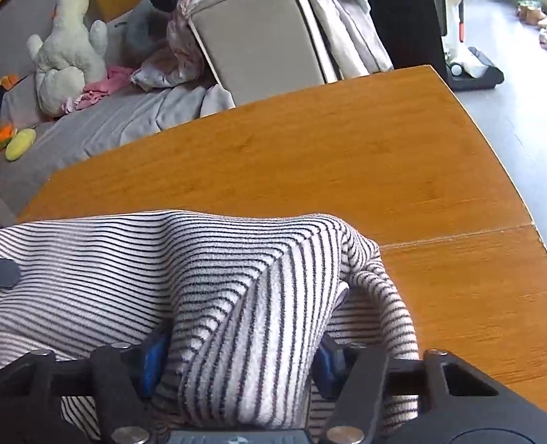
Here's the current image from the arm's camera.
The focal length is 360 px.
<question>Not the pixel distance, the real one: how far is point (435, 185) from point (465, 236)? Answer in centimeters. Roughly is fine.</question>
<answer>Around 5 centimeters</answer>
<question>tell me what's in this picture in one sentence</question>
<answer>a bunched-up striped cloth lies on a wooden table in front of dark gripper fingers, with a plush toy and some other household things in the background.</answer>
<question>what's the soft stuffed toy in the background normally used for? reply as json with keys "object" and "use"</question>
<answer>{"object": "plush toy", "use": "playing and cuddling"}</answer>
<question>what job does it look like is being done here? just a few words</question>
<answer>handling or folding striped fabric</answer>
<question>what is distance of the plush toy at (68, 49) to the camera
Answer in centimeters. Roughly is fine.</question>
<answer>Around 121 centimeters</answer>
